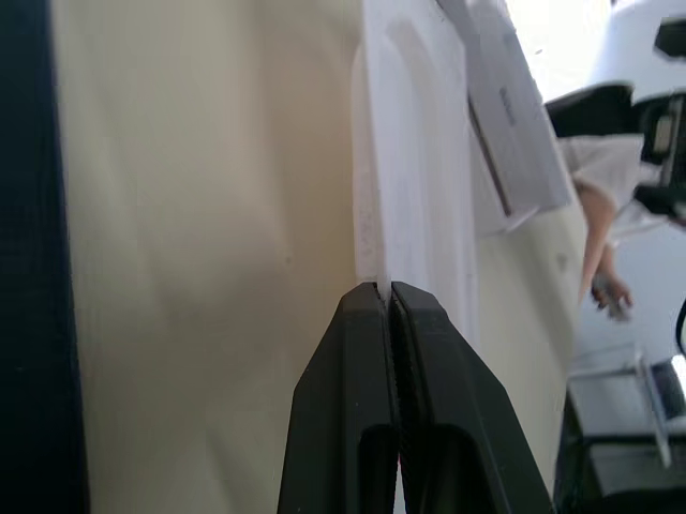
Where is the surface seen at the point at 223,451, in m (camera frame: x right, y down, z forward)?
(-0.026, 0.042, 0.091)

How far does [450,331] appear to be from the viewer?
73mm

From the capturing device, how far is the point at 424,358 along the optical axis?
2.61 inches

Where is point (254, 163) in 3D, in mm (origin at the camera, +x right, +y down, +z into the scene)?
(-26, -28, 123)

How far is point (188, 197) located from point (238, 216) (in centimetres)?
1.5

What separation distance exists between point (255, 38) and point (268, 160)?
4.4cm

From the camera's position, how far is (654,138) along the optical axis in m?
0.230

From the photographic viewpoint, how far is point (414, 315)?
0.075 m

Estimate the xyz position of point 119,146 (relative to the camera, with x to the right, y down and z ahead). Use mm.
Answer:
(-50, -25, 93)

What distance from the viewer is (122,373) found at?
0.083 metres

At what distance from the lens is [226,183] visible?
11.4cm

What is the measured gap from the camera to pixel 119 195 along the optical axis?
9.1 cm

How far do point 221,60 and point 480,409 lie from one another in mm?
117

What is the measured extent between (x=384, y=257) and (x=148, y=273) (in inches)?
2.03

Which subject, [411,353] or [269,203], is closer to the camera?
[411,353]

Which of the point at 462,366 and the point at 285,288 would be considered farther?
the point at 285,288

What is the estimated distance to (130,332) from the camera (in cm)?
8.6

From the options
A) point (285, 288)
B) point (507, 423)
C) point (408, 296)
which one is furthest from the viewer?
point (285, 288)

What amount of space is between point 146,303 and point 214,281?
0.058ft

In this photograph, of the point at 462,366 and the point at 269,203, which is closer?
the point at 462,366

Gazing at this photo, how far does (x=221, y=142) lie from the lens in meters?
0.116

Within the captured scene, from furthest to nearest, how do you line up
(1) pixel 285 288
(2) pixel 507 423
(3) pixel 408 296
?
1. (1) pixel 285 288
2. (3) pixel 408 296
3. (2) pixel 507 423
